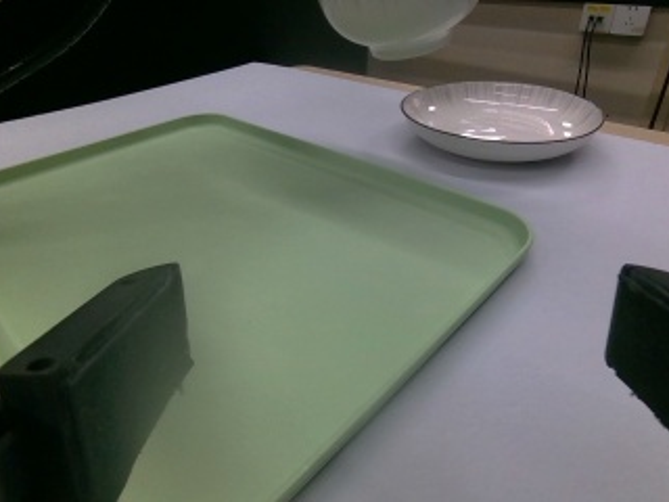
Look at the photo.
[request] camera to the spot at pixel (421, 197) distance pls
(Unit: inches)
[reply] Roughly 12.9 inches from the viewpoint.
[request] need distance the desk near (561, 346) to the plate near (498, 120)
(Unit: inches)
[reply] About 11.9 inches.
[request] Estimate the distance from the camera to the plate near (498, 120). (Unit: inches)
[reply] That's 17.7 inches.
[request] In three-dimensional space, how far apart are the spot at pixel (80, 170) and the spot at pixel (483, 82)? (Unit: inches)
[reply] They're about 16.0 inches apart.
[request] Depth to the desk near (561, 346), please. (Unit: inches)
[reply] About 8.4 inches.
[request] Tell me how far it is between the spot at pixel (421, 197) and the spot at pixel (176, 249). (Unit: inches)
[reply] That's roughly 6.7 inches.
